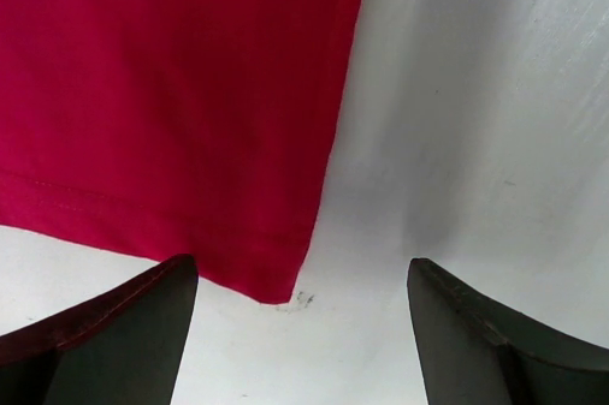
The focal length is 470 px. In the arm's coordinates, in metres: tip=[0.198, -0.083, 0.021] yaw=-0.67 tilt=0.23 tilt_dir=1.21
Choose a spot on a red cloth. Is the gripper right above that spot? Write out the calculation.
Red cloth: at (143, 67)
Going straight down, the gripper lands at: (303, 256)
Error right in the image ~ -0.038 m
Error up in the image ~ 0.063 m
Image right, in the arm's axes = (cos(yaw), sin(yaw)) = (cos(-0.67), sin(-0.67)) = (0.784, -0.621)
Image up, in the arm's axes = (-sin(yaw), cos(yaw)) = (0.621, 0.784)
Move = error right * image right + error up * image up = -0.038 * (0.784, -0.621) + 0.063 * (0.621, 0.784) = (0.009, 0.073) m
New position = tip + move = (0.198, -0.083) + (0.009, 0.073) = (0.207, -0.010) m
Distance to move = sqrt(0.009**2 + 0.073**2) = 0.074 m
Lined up (within 0.02 m)? 0.074 >= 0.02, so no
